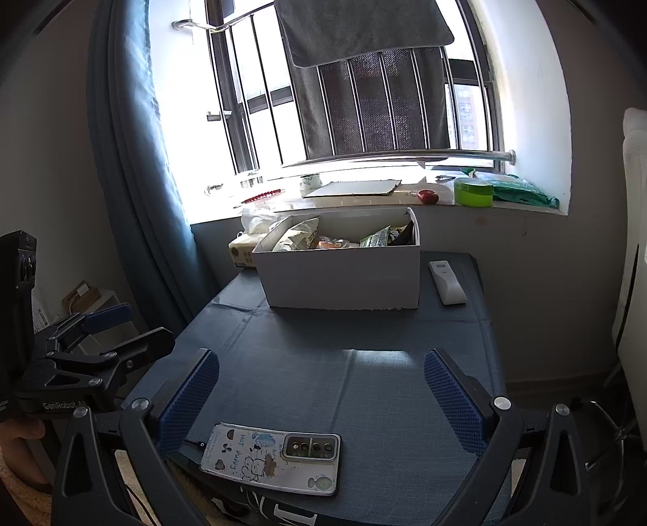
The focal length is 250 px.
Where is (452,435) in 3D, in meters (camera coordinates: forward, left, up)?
(0.206, -0.147, -0.172)

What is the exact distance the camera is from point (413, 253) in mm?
347

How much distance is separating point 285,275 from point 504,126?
39.82 inches

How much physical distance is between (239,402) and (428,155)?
0.963m

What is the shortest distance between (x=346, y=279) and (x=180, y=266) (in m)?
0.592

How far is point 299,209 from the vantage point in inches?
24.86

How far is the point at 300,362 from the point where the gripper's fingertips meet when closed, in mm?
236

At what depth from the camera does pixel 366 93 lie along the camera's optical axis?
2.424 feet

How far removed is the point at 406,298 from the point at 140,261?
82.4cm

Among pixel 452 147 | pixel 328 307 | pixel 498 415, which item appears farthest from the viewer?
pixel 452 147

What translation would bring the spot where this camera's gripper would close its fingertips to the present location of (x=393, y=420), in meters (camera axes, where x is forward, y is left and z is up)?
(0.115, -0.085, -0.124)

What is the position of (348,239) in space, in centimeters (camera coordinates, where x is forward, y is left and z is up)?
(56.9, -6.9, 9.3)

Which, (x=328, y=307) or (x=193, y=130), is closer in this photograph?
(x=328, y=307)

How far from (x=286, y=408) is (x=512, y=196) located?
2.223ft

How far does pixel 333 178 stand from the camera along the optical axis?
935 mm

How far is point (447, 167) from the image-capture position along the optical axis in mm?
842

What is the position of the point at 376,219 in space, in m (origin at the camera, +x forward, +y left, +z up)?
(0.530, -0.127, 0.133)

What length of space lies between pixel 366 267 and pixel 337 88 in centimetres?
82.2

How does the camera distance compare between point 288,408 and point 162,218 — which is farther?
point 162,218

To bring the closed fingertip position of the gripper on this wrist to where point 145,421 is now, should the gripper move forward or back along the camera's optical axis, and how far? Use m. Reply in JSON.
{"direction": "back", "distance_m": 0.074}

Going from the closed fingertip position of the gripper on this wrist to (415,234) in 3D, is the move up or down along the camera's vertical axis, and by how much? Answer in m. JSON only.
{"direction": "up", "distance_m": 0.117}

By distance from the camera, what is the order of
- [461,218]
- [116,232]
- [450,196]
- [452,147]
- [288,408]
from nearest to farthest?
[288,408], [461,218], [450,196], [116,232], [452,147]

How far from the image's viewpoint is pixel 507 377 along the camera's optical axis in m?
0.688

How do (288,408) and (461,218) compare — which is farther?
(461,218)

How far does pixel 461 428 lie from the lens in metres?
0.068

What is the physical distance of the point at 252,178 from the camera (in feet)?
3.560

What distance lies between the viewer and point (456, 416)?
7.3 cm
